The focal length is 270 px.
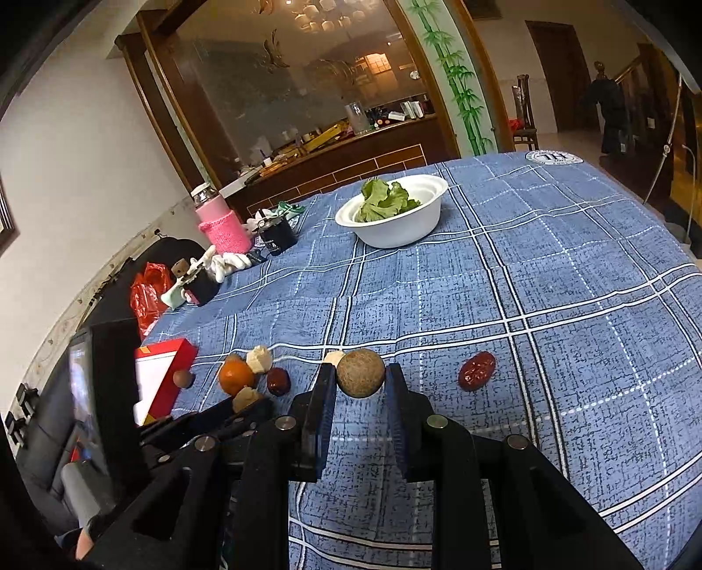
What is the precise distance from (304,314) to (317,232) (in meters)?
0.218

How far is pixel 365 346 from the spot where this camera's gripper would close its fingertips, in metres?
0.094

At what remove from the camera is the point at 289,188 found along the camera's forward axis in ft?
3.863

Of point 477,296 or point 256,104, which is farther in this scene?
point 256,104

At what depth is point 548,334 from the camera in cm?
15.8

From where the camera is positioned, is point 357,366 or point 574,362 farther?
point 574,362

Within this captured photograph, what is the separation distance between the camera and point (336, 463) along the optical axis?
5.93 inches

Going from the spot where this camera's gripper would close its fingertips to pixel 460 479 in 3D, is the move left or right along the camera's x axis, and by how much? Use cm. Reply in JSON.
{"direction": "right", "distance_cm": 2.3}

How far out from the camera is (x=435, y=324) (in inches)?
8.34

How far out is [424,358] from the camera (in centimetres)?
19.1

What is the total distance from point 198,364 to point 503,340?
33.2 cm

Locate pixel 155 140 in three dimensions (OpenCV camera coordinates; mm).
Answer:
(-1406, -1121, 1218)

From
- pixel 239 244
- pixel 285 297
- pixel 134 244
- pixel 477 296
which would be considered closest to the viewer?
pixel 477 296

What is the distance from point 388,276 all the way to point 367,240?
0.069 metres

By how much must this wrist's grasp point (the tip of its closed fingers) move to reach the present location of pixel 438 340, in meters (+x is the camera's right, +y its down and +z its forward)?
(0.060, -0.007, 0.069)

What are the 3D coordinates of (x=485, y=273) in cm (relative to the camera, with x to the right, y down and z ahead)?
(11.7, -2.6, 22.8)

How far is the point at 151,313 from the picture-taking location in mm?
810

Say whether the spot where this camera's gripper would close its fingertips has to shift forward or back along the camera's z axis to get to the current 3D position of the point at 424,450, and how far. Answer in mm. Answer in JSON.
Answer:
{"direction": "back", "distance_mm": 61}

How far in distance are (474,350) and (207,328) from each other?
0.350 meters

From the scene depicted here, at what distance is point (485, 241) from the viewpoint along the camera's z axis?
26.6 centimetres

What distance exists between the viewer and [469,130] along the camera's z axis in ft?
3.173

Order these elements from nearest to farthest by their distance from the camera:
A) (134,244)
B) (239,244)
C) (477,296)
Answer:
(477,296), (239,244), (134,244)

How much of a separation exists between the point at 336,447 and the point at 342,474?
2.1cm

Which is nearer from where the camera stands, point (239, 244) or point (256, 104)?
point (239, 244)

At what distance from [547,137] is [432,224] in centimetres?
426.4

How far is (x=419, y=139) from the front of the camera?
3.058 ft

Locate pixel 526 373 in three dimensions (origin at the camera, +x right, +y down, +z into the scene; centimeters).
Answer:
(11.0, 4.7, 14.8)
